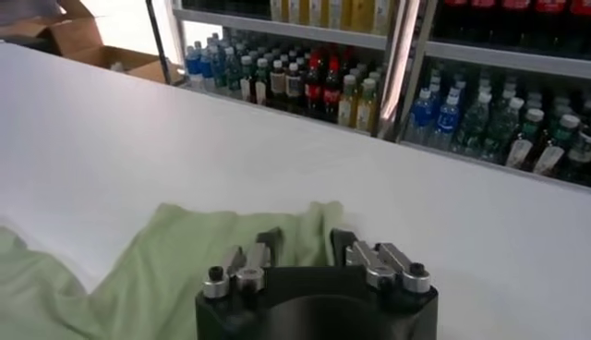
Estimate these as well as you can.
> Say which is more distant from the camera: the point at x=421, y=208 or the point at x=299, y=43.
the point at x=299, y=43
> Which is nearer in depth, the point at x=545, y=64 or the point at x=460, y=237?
the point at x=460, y=237
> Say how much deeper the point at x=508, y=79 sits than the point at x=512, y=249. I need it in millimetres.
564 millimeters
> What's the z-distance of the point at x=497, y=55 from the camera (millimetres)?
667 millimeters
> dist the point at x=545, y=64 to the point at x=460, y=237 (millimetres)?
601 millimeters
